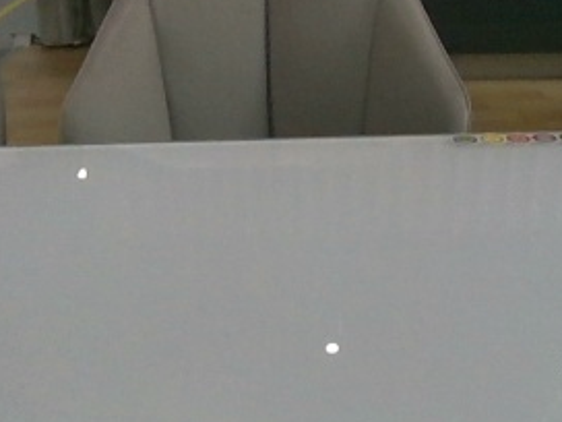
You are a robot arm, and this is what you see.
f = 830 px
What's the distance to the spot at pixel (408, 42) from the camera position in cm? Number only.
99.8
Please report the distance between the lens and the spot at pixel (379, 34). Use cm. Number only.
102.1
Camera-to-spot at pixel (25, 156) range in cm? Number only.
87.3
